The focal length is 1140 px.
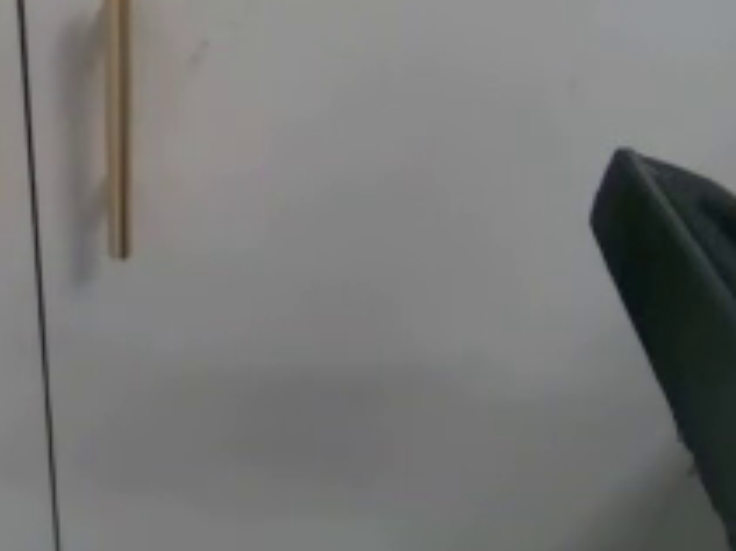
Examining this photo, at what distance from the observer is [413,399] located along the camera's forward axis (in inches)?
27.92

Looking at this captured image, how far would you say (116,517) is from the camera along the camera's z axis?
2.480 ft

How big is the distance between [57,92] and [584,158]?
0.257 metres

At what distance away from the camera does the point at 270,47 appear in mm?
495

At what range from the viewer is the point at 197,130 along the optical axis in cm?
52.2

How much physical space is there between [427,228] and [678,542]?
0.412 m

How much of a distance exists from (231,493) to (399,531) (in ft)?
0.442

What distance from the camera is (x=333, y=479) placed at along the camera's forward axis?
0.760 m

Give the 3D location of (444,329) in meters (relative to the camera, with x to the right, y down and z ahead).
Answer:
(0.039, 0.030, 0.666)

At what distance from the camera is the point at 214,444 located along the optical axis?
712 millimetres

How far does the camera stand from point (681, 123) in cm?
58.2

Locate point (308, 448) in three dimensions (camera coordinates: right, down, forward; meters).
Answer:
(-0.040, 0.108, 0.729)

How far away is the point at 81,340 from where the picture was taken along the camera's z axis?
0.615m

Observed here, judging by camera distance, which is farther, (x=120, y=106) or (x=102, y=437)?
(x=102, y=437)

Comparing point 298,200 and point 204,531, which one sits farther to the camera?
point 204,531

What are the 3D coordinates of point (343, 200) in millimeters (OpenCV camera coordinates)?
(-14, -38, 576)

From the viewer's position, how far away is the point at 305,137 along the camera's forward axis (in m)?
0.539

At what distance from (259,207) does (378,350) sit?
5.53 inches

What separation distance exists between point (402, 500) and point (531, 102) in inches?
13.39

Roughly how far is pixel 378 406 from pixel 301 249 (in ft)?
0.498
